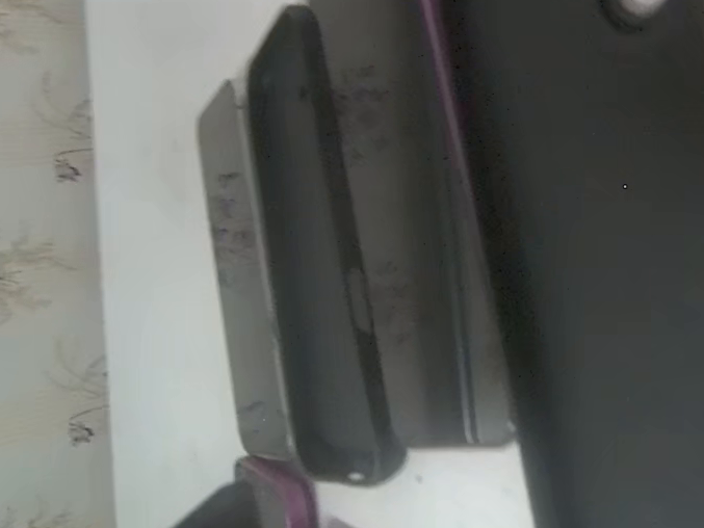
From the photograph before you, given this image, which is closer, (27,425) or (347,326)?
(347,326)

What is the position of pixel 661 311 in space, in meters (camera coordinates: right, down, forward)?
(0.057, 0.009, 0.126)

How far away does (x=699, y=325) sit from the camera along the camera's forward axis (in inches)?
4.64

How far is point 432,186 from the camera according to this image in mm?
196

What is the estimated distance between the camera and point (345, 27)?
23.1 centimetres

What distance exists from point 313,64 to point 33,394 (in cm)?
61.6

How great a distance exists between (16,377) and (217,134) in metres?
0.498

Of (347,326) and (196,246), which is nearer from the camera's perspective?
(347,326)

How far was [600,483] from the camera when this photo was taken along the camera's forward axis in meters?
0.149

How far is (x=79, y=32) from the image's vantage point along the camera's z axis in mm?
770

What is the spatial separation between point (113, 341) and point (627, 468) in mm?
616

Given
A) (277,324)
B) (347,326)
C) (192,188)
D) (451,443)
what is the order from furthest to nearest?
(192,188) → (277,324) → (347,326) → (451,443)

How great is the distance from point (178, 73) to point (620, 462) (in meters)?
0.366

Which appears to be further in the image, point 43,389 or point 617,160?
point 43,389

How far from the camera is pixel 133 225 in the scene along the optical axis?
23.24 inches

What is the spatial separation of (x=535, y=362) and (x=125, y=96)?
486mm

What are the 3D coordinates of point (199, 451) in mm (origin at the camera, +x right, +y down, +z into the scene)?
(-76, 94, 476)

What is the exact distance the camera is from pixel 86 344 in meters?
0.806

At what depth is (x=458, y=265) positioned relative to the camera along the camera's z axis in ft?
0.619

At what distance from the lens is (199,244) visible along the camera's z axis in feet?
1.434

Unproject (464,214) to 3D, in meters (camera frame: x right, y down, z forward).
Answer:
(0.028, -0.011, 0.180)

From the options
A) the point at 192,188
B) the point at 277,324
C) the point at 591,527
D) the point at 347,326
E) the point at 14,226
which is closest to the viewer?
the point at 591,527

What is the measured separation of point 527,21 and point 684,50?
0.048 m
